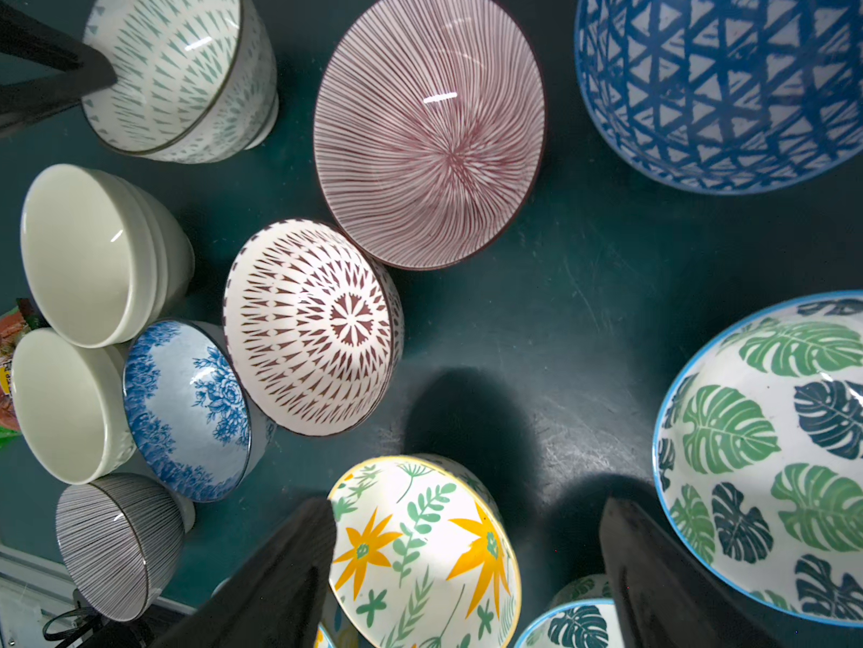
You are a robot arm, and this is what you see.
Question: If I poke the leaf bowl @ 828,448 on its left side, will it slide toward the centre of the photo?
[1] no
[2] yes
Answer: 1

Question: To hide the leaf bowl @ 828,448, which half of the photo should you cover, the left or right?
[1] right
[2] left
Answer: 1

